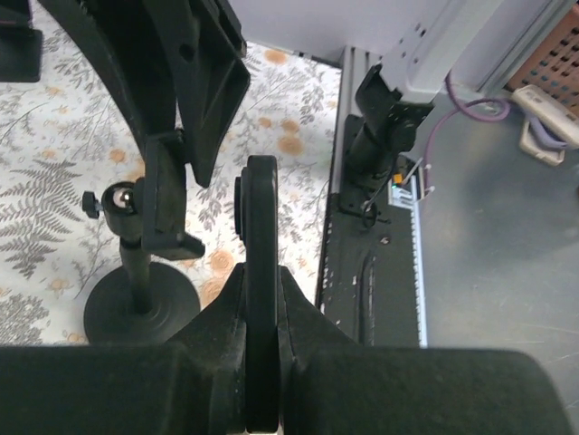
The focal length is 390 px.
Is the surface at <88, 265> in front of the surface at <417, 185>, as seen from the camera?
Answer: Yes
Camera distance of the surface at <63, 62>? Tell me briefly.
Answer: It's roughly 21.9 in from the lens.
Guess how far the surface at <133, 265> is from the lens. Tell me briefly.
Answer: Roughly 11.6 in.
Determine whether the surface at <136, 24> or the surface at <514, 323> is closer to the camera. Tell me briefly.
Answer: The surface at <136, 24>.
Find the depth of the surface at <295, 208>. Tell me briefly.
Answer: I'd estimate 20.4 in.
